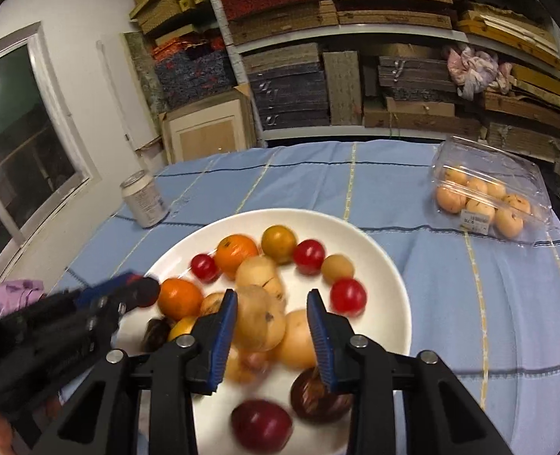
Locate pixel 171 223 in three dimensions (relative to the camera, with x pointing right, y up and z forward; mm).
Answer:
(-182, 8, 371)

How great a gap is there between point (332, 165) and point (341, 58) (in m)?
0.881

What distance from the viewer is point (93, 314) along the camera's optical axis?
0.288 feet

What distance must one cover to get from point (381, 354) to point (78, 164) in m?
1.530

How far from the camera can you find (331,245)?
228 mm

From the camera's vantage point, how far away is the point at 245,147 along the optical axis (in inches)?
47.41

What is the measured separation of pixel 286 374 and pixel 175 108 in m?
1.618

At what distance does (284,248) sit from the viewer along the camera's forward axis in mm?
224

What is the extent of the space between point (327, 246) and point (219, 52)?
1354mm

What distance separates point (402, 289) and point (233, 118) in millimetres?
1207

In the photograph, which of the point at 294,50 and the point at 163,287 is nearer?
the point at 163,287

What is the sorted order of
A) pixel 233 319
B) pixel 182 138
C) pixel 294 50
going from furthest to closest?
pixel 182 138, pixel 294 50, pixel 233 319

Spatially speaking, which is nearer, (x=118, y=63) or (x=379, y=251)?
(x=379, y=251)

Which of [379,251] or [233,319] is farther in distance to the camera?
[379,251]

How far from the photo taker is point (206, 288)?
0.238m

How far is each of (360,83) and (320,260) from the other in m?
1.105

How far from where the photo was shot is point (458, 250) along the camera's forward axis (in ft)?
0.678

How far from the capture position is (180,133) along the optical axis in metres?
1.283

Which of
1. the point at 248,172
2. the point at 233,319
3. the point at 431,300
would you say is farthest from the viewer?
the point at 248,172

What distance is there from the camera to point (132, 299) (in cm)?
12.3

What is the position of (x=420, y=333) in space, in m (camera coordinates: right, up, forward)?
(0.117, -0.086, 0.158)

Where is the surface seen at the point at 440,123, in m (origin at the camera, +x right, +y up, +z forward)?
(0.757, 0.497, 0.855)

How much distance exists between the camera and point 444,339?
0.478ft
